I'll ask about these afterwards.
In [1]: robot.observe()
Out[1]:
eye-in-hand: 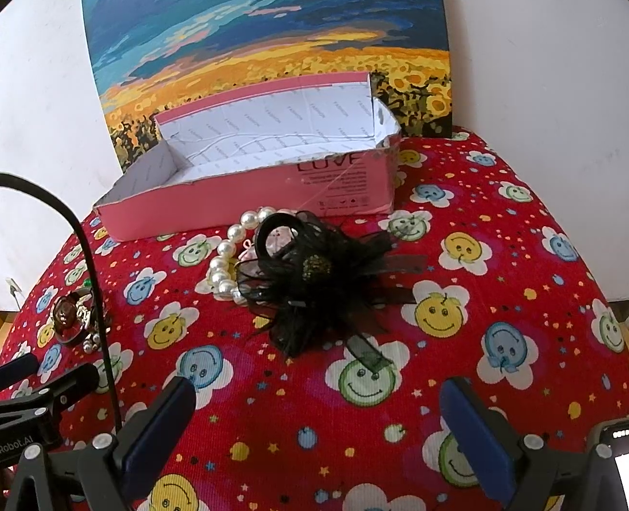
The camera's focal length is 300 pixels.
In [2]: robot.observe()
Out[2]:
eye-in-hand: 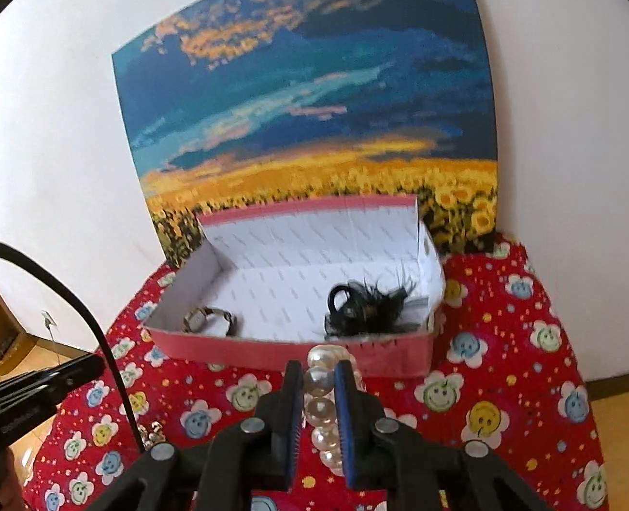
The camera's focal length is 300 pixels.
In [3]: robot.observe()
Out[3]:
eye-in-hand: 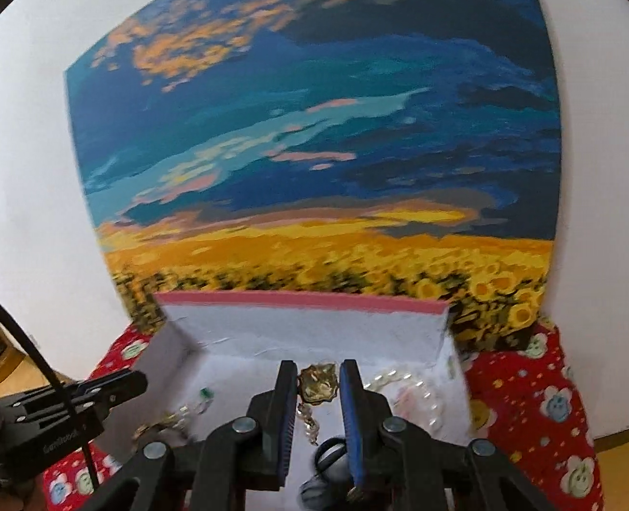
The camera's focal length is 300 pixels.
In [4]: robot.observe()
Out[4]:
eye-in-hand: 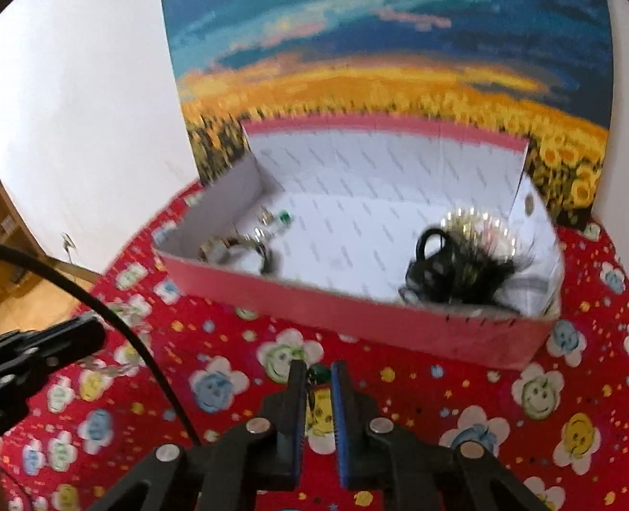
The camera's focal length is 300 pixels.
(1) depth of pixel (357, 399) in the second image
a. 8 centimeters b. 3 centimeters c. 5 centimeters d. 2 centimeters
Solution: a
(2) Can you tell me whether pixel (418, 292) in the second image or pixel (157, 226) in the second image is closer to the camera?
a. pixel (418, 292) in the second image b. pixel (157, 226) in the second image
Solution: a
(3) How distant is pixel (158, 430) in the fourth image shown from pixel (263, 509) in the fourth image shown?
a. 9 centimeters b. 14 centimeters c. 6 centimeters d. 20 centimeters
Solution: a
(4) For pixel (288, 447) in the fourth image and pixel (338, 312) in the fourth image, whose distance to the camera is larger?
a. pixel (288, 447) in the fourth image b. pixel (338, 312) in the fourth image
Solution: b
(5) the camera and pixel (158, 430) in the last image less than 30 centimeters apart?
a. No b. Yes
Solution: b
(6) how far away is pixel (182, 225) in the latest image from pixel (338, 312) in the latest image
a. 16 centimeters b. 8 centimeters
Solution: a
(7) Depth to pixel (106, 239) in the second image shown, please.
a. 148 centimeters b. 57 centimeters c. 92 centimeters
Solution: b
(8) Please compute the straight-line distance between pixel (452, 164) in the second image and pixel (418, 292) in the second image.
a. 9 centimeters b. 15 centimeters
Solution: b
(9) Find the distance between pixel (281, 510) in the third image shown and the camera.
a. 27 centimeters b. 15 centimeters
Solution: b
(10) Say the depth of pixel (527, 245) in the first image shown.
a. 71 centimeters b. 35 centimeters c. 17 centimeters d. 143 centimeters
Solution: c
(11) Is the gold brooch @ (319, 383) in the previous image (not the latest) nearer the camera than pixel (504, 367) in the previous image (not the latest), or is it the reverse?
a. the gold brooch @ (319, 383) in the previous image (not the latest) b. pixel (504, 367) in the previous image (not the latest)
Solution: a
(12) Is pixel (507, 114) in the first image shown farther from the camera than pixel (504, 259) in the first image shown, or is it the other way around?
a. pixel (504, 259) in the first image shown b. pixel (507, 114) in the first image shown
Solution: b
